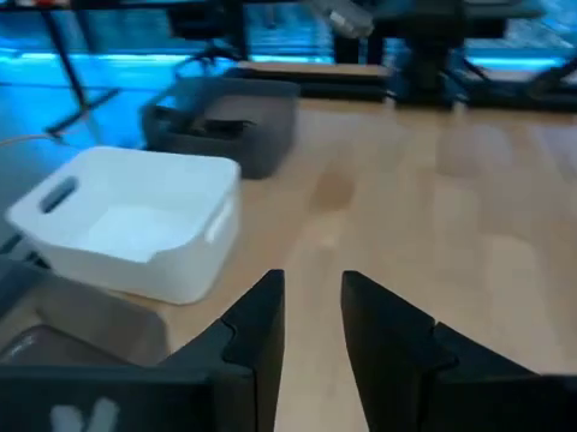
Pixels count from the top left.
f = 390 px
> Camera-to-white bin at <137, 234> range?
Estimated at 0.432 m.
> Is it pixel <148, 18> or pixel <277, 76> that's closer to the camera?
Pixel <277, 76>, it seems.
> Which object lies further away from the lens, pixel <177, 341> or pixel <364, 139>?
Pixel <364, 139> is deeper.
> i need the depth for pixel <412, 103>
Close to 0.655 m.
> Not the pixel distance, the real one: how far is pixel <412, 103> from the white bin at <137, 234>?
That's roughly 0.484 m.
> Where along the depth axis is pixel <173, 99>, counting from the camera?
Pixel <173, 99> sits about 0.589 m away.
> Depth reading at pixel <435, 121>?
I'd estimate 0.608 m.
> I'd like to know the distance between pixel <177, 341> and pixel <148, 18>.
The distance is about 3.764 m.
